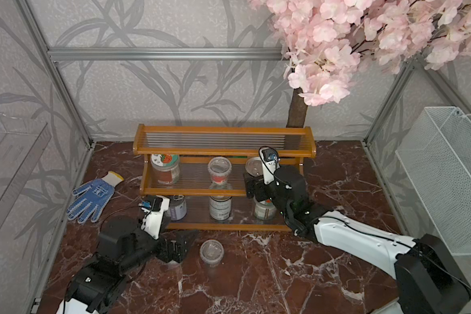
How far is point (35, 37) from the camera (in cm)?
89.5
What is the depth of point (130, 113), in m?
1.175
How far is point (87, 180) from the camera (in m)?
1.109
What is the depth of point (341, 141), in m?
1.243
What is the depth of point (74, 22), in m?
0.899
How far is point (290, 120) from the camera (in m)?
0.936
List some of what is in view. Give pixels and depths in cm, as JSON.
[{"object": "clear seed jar", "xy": [212, 251], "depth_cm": 86.5}, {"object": "aluminium horizontal back bar", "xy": [59, 54], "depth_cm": 95.0}, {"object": "brown tree trunk", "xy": [297, 113], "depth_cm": 90.3}, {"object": "jar with red green lid", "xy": [166, 166], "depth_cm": 84.3}, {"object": "blue white work glove", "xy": [92, 197], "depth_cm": 105.5}, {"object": "pink blossom tree crown", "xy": [327, 21], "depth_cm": 51.6}]
